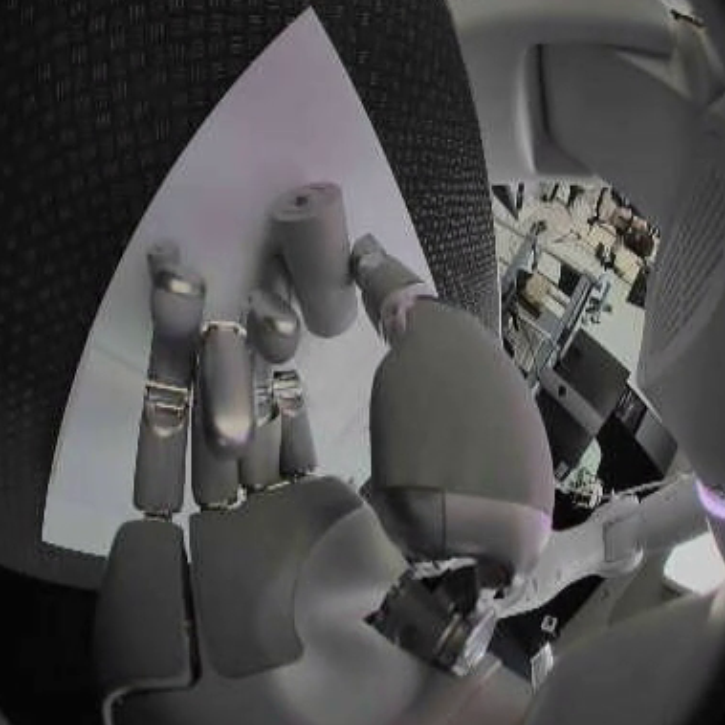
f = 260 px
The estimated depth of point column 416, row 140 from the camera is 14.0 cm.
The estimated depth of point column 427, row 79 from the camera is 12.2 cm.
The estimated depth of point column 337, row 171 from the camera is 12.0 cm.
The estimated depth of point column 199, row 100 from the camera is 6.9 cm.
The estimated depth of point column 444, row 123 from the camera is 14.7 cm.
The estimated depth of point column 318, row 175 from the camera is 11.5 cm.
